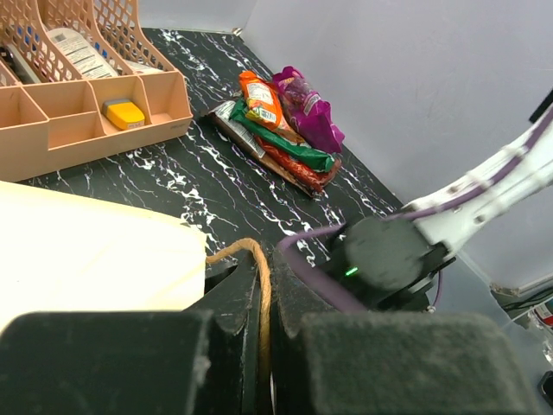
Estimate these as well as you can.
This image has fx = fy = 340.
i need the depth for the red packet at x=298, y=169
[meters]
About 0.654m
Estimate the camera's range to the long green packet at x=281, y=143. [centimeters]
About 64.6cm
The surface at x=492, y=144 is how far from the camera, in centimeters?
About 71.4cm
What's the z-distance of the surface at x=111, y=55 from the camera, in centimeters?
About 52.6cm
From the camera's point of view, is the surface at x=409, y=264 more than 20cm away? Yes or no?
Yes
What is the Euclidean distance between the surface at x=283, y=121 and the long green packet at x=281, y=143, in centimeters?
About 4.1cm
